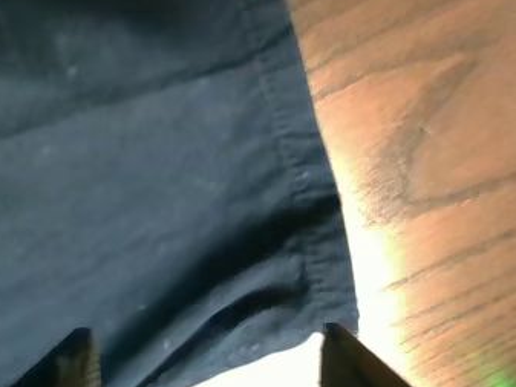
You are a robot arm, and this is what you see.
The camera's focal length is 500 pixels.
> In this wrist-cam shot, is the navy garment at <23, 165> on the left or the right side of the fingers?
left
> How far should the end effector advance along its axis to be level with the navy garment at <23, 165>? No need to be exact. Write numbers in words.
seven centimetres
